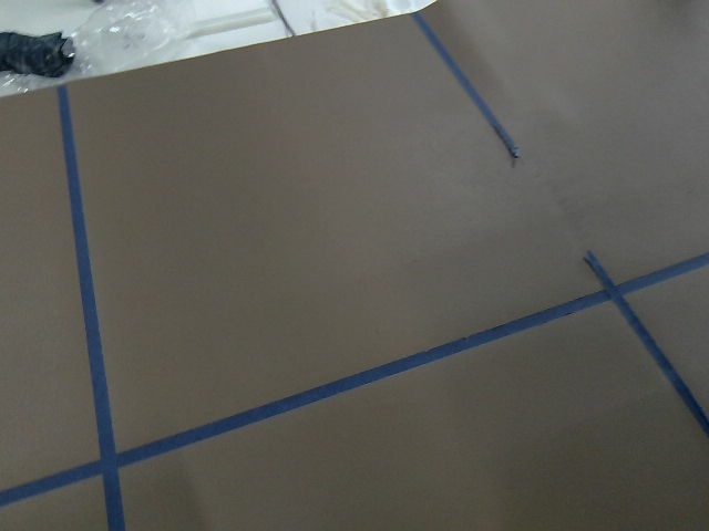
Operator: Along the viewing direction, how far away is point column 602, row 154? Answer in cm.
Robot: 49.8 cm
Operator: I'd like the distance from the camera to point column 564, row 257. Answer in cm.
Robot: 43.7 cm
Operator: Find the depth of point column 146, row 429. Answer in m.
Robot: 0.356 m
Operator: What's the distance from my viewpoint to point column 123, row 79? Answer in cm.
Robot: 53.2 cm
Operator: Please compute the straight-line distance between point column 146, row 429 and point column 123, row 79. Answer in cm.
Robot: 36.7 cm
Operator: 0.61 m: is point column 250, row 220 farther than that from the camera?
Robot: nope
